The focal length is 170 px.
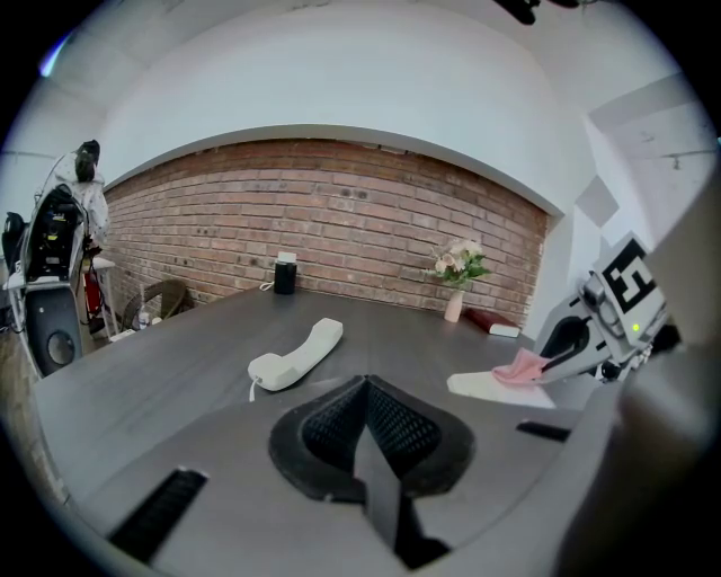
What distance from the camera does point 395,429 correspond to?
0.217 ft

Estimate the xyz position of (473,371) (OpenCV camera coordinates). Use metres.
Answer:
(0.235, 0.175, 0.306)

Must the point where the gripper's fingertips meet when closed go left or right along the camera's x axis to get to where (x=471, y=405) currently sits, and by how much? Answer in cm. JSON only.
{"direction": "right", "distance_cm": 3.6}

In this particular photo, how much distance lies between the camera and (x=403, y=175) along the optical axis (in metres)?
0.644

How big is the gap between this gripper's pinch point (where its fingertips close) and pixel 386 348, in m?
0.268

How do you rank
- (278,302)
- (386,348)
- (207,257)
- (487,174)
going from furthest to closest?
(207,257), (487,174), (278,302), (386,348)

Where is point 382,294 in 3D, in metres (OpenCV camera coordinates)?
(0.081, 0.021, 0.743)

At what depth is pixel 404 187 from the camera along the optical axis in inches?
25.82

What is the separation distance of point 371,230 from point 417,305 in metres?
0.395

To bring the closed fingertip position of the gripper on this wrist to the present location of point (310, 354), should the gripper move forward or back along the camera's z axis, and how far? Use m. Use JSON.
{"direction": "forward", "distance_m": 0.154}

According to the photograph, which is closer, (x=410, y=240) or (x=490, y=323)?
(x=490, y=323)

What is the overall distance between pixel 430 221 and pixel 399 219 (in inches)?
5.60

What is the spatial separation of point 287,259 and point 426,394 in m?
0.633

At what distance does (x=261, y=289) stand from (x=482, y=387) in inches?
28.32

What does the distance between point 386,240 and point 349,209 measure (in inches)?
8.17

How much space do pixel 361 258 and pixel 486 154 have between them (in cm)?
70.0

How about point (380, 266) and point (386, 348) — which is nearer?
point (386, 348)

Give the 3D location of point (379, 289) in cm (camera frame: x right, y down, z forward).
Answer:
(6.6, -0.4, 73.9)

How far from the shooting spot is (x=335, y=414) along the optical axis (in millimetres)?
68

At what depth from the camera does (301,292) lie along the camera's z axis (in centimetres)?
68.3

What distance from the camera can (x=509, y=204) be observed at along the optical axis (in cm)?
65.9

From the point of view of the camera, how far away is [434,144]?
1.639ft

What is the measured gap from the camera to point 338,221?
0.684 meters

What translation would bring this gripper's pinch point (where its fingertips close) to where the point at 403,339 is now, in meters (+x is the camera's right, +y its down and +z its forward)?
(0.095, 0.076, 0.311)

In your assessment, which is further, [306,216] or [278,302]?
[306,216]

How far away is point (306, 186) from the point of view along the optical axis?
652mm

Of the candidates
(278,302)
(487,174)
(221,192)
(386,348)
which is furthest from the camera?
(221,192)
